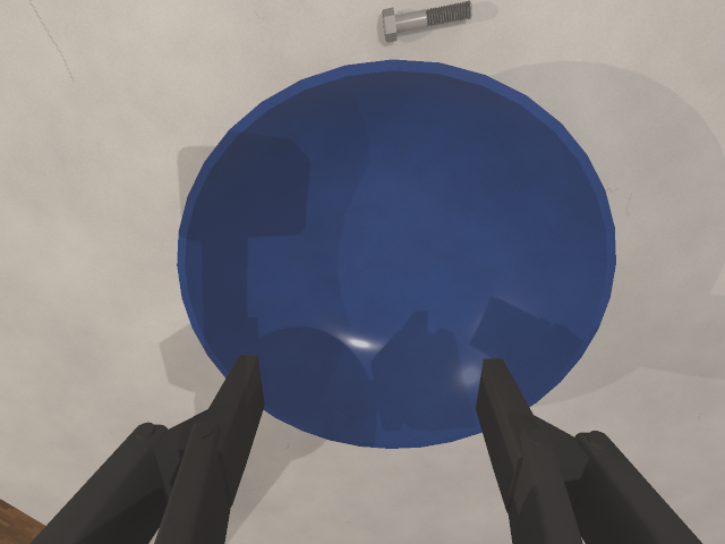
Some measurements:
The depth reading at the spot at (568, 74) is 16.6 cm.
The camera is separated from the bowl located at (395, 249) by 19.8 cm.
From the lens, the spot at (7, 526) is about 192.0 cm away.
